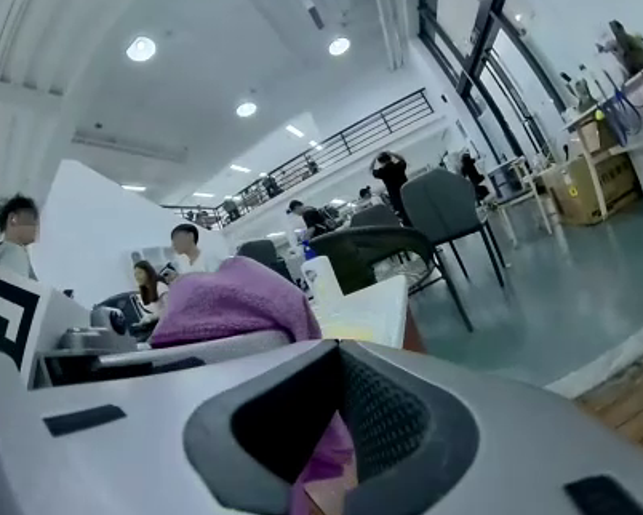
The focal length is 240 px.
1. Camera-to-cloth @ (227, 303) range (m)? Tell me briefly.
Its depth is about 0.13 meters.
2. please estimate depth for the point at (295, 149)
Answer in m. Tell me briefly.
About 6.12 meters from the camera.
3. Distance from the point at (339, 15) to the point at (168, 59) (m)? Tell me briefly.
approx 3.40 meters
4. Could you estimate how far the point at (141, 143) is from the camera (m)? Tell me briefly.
The point at (141, 143) sits about 4.46 meters away.
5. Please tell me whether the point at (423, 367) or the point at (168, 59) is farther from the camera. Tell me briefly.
The point at (168, 59) sits farther back.
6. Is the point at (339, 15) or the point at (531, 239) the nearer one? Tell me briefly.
The point at (531, 239) is closer.
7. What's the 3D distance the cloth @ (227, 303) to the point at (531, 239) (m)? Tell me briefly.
2.34 meters or so.
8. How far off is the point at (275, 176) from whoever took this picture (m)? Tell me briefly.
Roughly 6.39 meters from the viewpoint.
